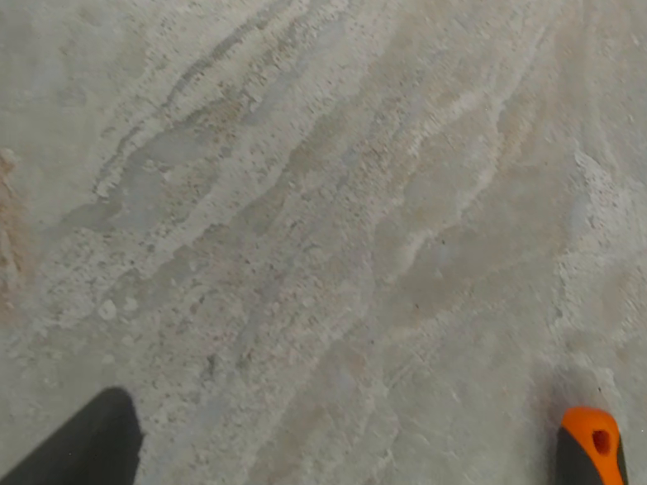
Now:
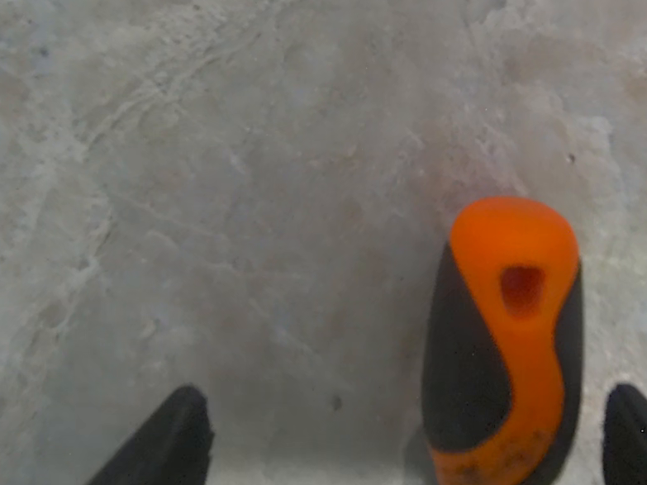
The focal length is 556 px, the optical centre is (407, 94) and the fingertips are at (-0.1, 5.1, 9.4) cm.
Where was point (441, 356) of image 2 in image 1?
[570, 479]
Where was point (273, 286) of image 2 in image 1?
[473, 464]
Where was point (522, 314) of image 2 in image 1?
[603, 453]
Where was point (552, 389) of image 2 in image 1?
out of view
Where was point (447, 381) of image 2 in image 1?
out of view
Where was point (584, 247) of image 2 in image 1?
[618, 428]
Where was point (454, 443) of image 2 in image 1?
out of view
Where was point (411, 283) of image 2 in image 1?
[536, 460]
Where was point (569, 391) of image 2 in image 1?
out of view
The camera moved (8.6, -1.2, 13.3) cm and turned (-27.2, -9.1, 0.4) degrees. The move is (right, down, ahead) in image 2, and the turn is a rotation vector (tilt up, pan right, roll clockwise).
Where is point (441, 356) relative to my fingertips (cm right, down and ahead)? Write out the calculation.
In image 1: (570, 479)
Lens distortion: small
Without the rotation = (570, 479) rotated by (27.2, 9.1, -0.4) degrees = (635, 176)
Shift in x = 635 − 441 = 194 px
Pixels from centre = 635 − 407 = 228 px
Depth = (focal length × move right − pixels from centre × move ahead) / shift = (556 × 8.6 − 228 × 13.3) / 194 = (4781.6 − 3032.4) / 194 = 1749.2 / 194 = 9.0 cm
Right of the camera ≈ 0.5 cm
Down from the camera ≈ 4.0 cm
From the fingertips = (right, down, depth) − fingertips = (0.5, 4.0, 9.0) − (-0.1, 5.1, 9.4) = (0.6, -1.1, -0.4) cm
Between the fingers? maybe
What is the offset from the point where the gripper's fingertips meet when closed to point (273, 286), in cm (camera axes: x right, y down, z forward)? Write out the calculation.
In image 1: (473, 464)
Lens distortion: small
Without the rotation = (473, 464) rotated by (27.2, 9.1, -0.4) degrees = (549, 161)
Shift in x = 549 − 273 = 276 px
Pixels from centre = 549 − 407 = 142 px
Depth = (focal length × move right − pixels from centre × move ahead) / shift = (556 × 8.6 − 142 × 13.3) / 276 = (4781.6 − 1888.6) / 276 = 2893 / 276 = 10.5 cm
Right of the camera ≈ -2.5 cm
Down from the camera ≈ 3.4 cm
From the fingertips = (right, down, depth) − fingertips = (-2.5, 3.4, 10.5) − (-0.1, 5.1, 9.4) = (-2.4, -1.7, 1.1) cm
Between the fingers? no
